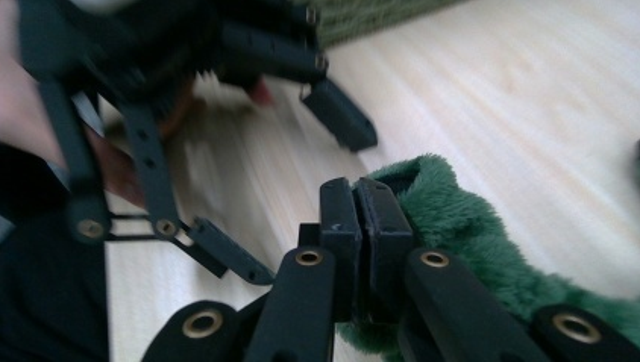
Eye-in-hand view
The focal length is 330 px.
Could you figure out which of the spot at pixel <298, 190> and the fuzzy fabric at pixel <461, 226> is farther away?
the spot at pixel <298, 190>
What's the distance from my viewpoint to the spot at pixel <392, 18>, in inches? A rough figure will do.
approximately 9 inches
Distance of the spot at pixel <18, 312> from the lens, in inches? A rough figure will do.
approximately 9 inches
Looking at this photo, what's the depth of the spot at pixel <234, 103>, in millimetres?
approximately 212 millimetres
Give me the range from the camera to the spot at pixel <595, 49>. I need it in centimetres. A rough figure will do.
approximately 19 centimetres
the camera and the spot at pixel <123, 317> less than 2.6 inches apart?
no
